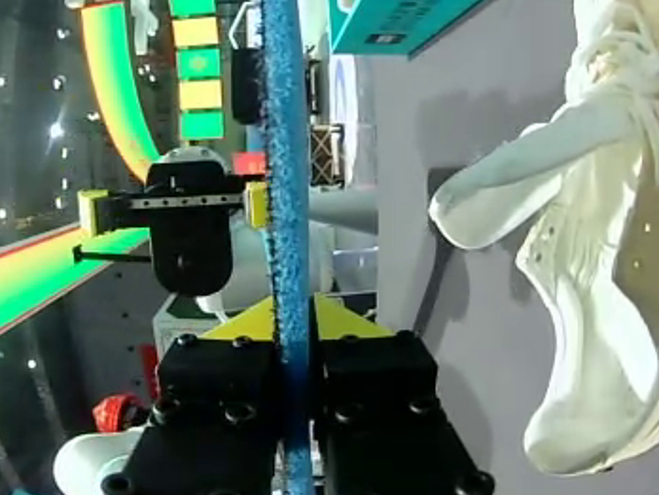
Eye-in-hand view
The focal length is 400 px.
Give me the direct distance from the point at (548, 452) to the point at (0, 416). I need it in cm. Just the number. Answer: 695
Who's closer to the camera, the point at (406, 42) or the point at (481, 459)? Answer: point at (481, 459)
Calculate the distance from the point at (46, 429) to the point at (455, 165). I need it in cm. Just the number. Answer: 775
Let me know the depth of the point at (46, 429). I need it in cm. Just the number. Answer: 527
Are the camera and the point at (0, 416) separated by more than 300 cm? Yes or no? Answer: Yes.
